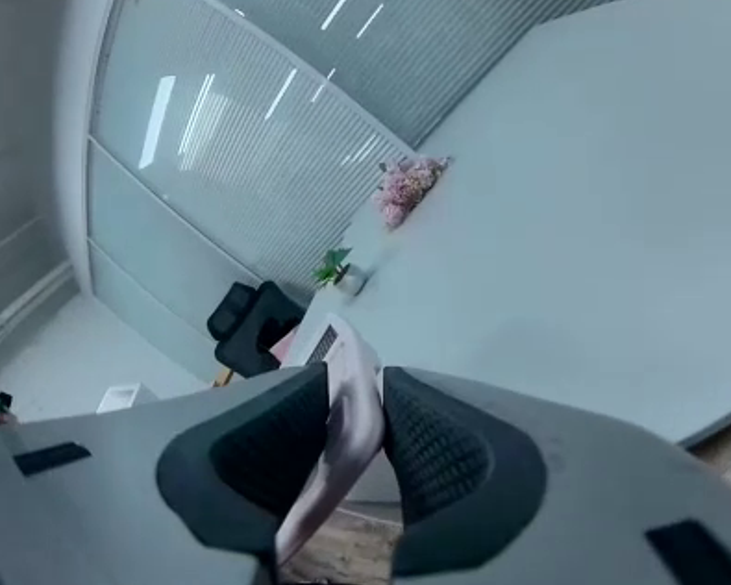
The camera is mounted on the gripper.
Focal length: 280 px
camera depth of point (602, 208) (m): 0.178
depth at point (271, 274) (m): 1.588
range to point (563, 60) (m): 0.326
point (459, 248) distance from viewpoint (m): 0.338
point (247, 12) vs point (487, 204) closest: point (487, 204)
